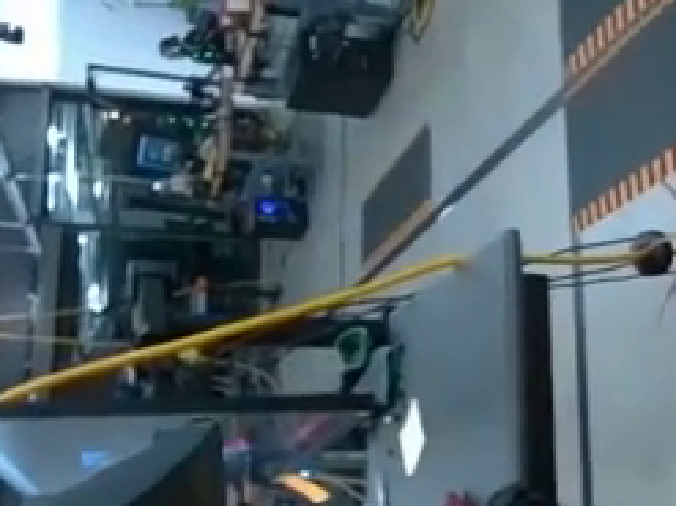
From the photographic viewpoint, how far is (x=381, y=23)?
189.43 inches

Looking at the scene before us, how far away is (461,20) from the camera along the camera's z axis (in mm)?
3796

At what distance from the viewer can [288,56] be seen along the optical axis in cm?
498.3

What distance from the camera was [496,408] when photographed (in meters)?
0.94

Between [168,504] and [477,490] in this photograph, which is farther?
[477,490]

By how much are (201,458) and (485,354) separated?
91.3 centimetres

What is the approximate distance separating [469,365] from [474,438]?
0.291 feet

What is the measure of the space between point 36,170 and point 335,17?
1807 mm

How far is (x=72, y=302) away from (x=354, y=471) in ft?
13.17

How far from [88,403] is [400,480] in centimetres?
54.2

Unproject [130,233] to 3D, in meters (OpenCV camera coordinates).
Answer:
(-1.150, -0.099, 5.282)

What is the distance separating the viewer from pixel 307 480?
4.326 feet

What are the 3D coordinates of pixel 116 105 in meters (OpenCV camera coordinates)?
(-1.196, -0.806, 5.199)

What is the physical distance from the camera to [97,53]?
506.7 cm

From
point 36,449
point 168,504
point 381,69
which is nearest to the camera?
point 168,504

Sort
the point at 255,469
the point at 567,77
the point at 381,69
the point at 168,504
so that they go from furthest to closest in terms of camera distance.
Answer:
the point at 381,69 → the point at 567,77 → the point at 255,469 → the point at 168,504

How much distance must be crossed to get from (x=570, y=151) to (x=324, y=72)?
2.49m

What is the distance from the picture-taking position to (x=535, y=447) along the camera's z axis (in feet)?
2.89

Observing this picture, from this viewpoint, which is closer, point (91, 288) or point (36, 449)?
point (36, 449)

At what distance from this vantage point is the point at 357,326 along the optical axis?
1370mm

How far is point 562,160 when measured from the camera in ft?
8.99

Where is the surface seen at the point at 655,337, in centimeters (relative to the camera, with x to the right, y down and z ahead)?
(81.7, 21.8, 220.2)

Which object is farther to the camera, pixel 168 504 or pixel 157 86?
pixel 157 86
